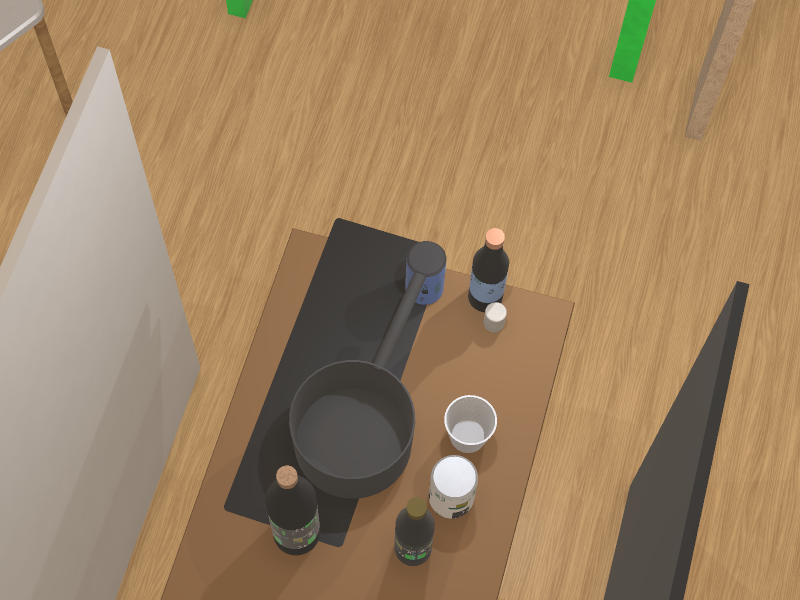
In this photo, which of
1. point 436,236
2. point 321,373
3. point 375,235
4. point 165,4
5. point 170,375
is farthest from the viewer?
point 165,4

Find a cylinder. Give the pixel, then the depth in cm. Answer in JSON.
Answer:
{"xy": [495, 317], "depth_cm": 252.3}

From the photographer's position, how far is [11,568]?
2.481 metres

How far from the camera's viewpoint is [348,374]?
96.87 inches

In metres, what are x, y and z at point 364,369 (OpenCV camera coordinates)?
(-0.058, 0.113, 2.438)

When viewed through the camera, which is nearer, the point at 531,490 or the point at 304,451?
the point at 304,451

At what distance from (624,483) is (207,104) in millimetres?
1397

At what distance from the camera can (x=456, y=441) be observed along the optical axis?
94.78 inches

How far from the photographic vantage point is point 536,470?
3.391m

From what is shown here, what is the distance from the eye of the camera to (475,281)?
8.177 feet

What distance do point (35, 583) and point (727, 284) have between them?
1795 mm

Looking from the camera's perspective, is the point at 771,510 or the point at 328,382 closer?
the point at 328,382

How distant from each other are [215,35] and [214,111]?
0.746ft

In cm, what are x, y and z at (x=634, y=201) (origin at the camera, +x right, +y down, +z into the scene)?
(57.5, -24.1, 367.7)

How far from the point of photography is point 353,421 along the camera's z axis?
249.0cm

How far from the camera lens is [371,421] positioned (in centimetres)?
249.0

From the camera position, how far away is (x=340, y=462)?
246.0 centimetres

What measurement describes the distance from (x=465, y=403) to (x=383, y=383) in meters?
0.138

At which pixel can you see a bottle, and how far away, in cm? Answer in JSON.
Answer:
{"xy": [293, 512], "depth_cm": 221.3}
